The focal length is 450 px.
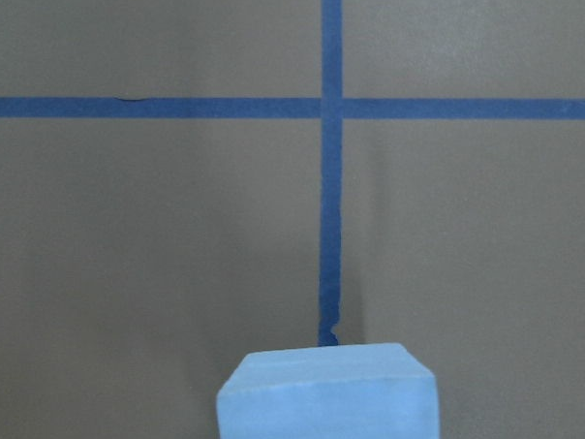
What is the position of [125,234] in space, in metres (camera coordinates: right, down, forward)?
(-0.078, 0.007, 0.212)

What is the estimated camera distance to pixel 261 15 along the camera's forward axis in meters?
0.216

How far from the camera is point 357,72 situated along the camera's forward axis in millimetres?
213

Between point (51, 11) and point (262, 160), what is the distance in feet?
0.417

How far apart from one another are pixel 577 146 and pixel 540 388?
4.40 inches

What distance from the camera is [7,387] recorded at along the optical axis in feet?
0.685

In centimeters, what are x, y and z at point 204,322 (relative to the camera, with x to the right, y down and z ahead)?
(-4.0, 4.7, 20.7)

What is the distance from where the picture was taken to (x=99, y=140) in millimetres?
215

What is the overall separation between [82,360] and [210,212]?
91 mm

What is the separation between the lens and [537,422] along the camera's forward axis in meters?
0.198

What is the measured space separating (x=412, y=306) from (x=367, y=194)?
0.182ft

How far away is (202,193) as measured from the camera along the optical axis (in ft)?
0.694

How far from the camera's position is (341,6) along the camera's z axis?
8.47 inches

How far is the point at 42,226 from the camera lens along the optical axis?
21.3 cm

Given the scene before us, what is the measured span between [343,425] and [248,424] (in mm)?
28

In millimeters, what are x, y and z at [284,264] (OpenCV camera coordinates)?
(-4, 21, 208)

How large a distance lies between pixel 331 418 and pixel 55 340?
144mm

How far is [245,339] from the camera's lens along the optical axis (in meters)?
0.206
